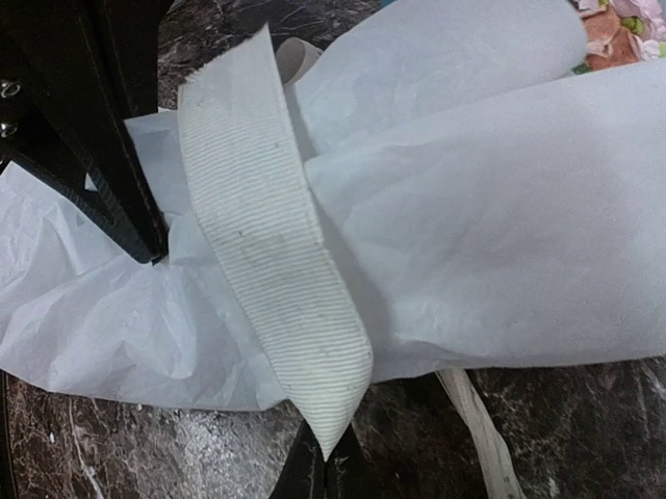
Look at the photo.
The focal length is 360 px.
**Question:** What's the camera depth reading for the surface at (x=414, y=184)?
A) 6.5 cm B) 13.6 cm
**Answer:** A

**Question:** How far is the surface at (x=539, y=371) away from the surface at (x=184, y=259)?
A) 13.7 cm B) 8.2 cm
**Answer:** A

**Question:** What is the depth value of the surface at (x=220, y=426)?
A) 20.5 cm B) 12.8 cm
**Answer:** B

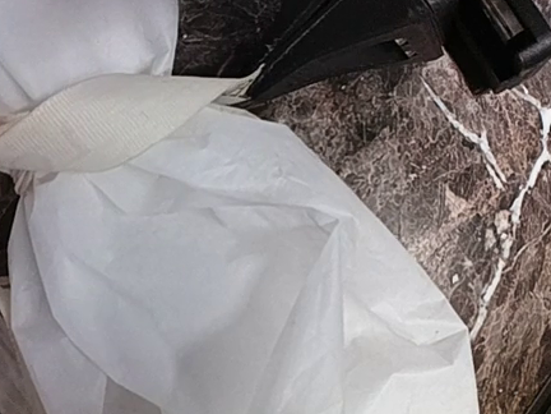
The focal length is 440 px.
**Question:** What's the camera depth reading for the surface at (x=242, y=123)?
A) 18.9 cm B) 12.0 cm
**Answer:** B

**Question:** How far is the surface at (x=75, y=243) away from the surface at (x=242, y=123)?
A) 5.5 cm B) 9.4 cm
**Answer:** A

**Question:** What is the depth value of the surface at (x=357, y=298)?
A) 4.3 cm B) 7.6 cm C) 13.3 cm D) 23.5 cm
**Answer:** C

